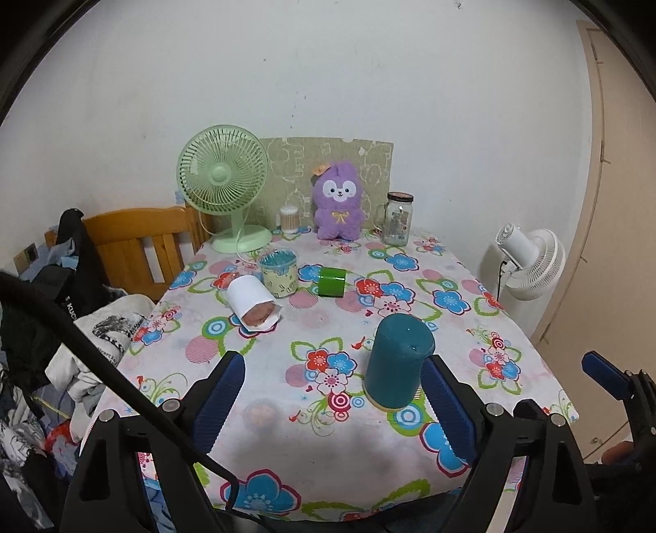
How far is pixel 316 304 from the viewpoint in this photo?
45.0 centimetres

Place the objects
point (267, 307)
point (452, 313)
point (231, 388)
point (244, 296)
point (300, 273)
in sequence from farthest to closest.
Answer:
point (300, 273)
point (452, 313)
point (267, 307)
point (244, 296)
point (231, 388)

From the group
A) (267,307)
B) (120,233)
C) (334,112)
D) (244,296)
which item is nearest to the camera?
(244,296)

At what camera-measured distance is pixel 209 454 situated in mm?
207

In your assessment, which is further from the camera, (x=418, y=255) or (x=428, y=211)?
(x=428, y=211)

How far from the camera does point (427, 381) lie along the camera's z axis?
102 mm

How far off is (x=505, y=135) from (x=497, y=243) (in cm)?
41.6

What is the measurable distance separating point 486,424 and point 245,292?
13.96 inches

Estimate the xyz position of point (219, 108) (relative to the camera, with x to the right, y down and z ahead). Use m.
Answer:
(-0.326, -0.524, 0.552)

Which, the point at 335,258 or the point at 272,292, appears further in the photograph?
the point at 335,258

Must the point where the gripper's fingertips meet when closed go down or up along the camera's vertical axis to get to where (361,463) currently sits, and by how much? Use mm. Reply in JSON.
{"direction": "down", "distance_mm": 150}

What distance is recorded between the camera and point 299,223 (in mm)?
781

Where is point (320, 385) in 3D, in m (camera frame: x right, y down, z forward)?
(-0.012, 0.127, 0.304)

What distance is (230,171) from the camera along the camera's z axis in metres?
0.48

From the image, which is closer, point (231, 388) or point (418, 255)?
point (231, 388)

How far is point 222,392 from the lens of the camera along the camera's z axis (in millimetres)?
86

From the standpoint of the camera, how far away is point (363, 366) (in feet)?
1.09

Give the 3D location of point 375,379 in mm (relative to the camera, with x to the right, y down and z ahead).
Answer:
(49, 100, 256)

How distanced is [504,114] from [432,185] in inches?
17.12

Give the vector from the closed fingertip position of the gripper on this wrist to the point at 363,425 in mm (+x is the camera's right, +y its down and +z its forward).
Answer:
(38, 124, 124)

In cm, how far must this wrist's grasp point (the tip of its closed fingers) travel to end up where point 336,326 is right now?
27.1

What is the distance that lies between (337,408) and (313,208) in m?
0.62

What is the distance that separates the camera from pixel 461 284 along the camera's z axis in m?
0.52

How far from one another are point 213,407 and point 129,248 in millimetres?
964

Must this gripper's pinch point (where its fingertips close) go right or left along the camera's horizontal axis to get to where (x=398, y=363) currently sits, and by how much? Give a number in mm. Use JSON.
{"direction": "right", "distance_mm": 64}

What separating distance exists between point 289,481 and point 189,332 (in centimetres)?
28.6

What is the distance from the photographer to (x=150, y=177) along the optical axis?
622mm
